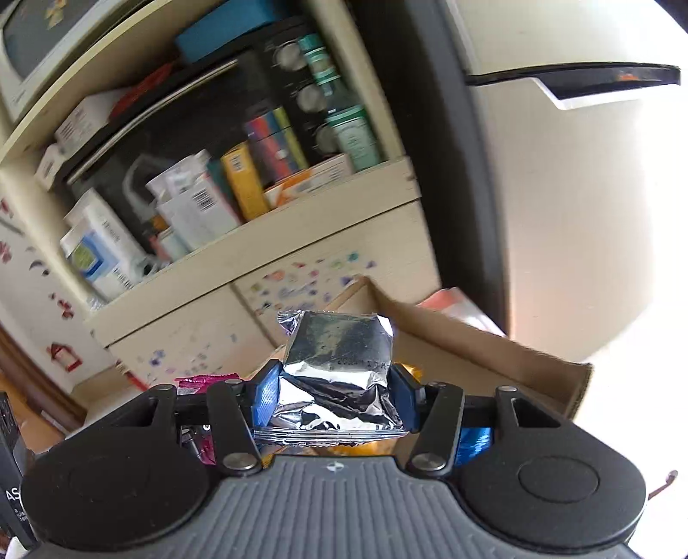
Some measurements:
* **pixel (x=135, y=122) depth (from camera):** 311 mm
* **pixel (x=423, y=296) z distance from camera:** 471 mm
* **3D distance between pixel (x=324, y=170) and pixel (x=346, y=142):** 46 mm
* **measured depth of pixel (x=476, y=401):** 86 mm
* **camera range to pixel (x=324, y=170):** 383 mm
* **pixel (x=588, y=292) distance to camera:** 389 mm
* **d(pixel (x=135, y=122), pixel (x=145, y=133)):** 46 mm
* **pixel (x=145, y=133) range from camera:** 355 mm
